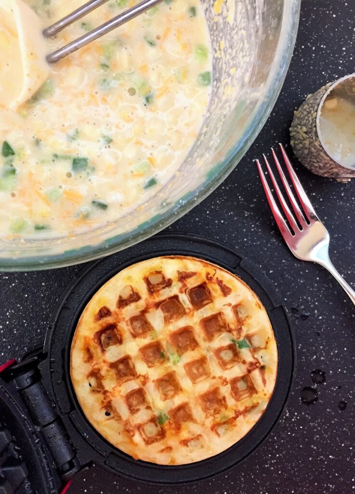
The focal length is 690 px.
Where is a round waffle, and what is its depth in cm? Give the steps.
Location: (174, 359)
Opposite edges: (119, 448), (227, 272)
Size in the image = √((227 - 119)² + (448 - 272)²) = 206 px
Actual size ≈ 10.5 cm
Distance = focal length · actual size / size in the image = 690 · 10.5 / 206 = 35.2 cm
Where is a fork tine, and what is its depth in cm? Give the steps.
Location: (274, 206)
Opposite edges: (256, 160), (287, 240)
Size in the image = √((287 - 256)² + (240 - 160)²) = 86 px
Actual size ≈ 4.5 cm
Distance = focal length · actual size / size in the image = 690 · 4.5 / 86 = 36.1 cm
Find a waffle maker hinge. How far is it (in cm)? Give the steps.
Location: (45, 414)
Opposite edges: (22, 359), (71, 477)
Size in the image = √((71 - 22)² + (477 - 359)²) = 128 px
Actual size ≈ 6.3 cm
Distance = focal length · actual size / size in the image = 690 · 6.3 / 128 = 34.0 cm
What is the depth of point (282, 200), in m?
0.360
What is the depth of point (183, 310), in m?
0.350
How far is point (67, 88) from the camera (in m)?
0.313
